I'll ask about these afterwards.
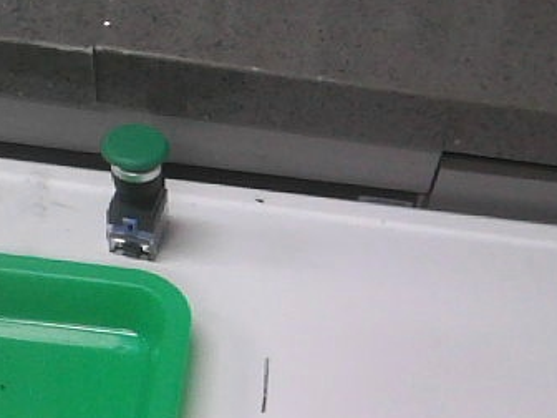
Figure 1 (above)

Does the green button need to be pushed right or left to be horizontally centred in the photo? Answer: Right
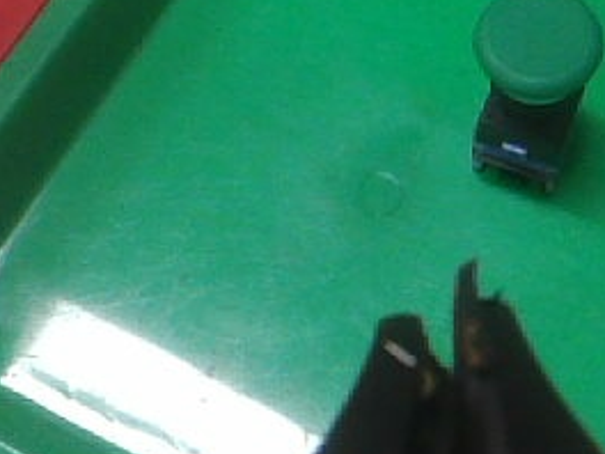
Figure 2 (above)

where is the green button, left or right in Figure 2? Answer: Right
